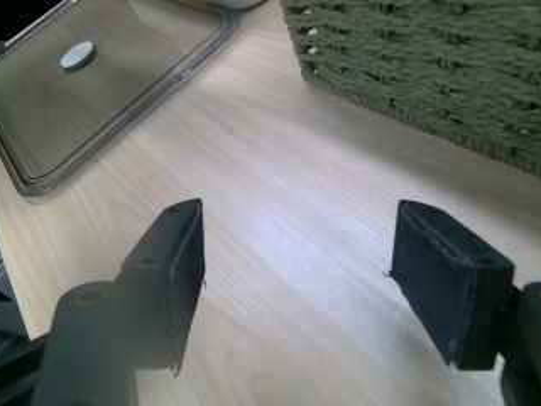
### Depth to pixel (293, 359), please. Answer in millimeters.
135 mm.

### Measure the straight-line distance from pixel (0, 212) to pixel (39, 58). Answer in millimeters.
212 mm.

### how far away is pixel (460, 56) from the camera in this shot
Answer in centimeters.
12.9 cm.

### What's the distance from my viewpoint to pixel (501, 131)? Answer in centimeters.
13.7 cm.

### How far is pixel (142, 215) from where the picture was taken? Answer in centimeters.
20.3 cm.

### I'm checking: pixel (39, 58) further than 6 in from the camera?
Yep.

